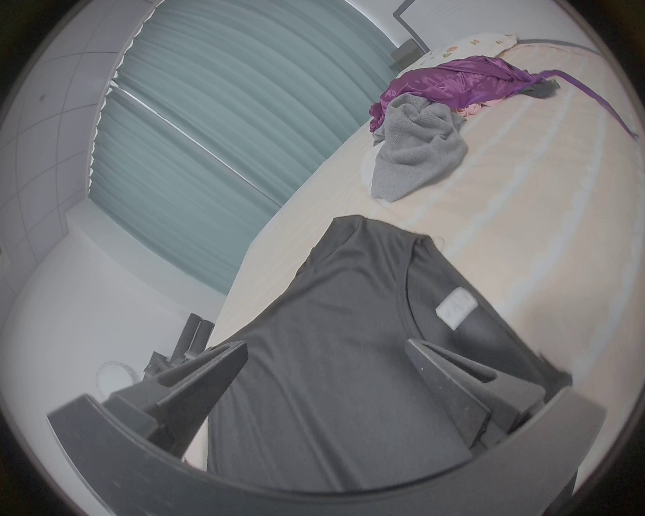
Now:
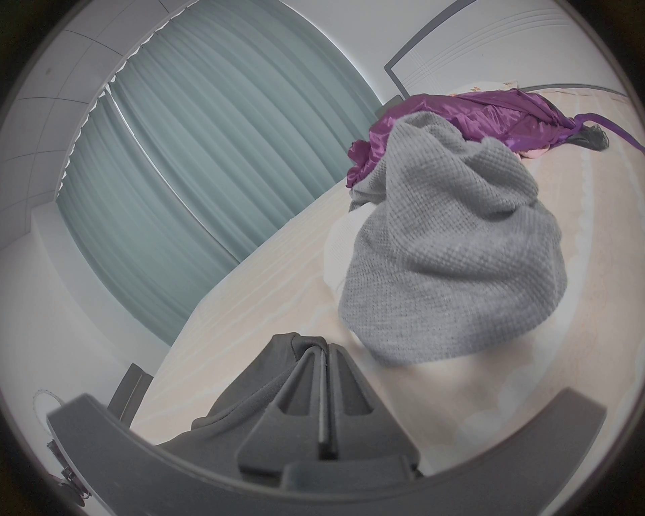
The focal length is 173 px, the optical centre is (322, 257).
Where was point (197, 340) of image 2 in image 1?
[267, 257]
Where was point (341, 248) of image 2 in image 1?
[370, 165]
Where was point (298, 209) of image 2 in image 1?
[328, 152]
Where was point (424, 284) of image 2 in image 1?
[400, 167]
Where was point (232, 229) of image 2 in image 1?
[270, 179]
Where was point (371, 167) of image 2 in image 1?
[382, 120]
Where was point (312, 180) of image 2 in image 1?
[338, 125]
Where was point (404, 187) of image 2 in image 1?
[390, 133]
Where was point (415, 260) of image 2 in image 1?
[396, 158]
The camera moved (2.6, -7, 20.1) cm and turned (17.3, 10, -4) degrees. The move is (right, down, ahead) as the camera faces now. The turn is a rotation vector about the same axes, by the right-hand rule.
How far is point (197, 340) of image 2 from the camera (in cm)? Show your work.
Same point in image 1: (267, 257)
Lens distortion: too large to triangulate
Estimated depth ≈ 42.9 cm
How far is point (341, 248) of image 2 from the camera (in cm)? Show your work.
Same point in image 1: (370, 165)
Lens distortion: too large to triangulate
Estimated depth ≈ 19.7 cm
